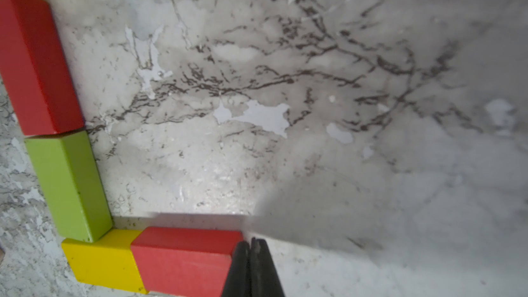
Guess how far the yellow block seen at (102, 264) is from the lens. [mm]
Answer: approx. 127 mm
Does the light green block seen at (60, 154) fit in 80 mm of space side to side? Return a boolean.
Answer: true
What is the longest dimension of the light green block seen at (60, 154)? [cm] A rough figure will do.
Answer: approx. 6 cm
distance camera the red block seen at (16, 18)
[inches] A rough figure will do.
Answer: approx. 4 in
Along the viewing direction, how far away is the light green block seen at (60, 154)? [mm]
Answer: approx. 111 mm
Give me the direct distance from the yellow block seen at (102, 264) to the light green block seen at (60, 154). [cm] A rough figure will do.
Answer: approx. 7 cm
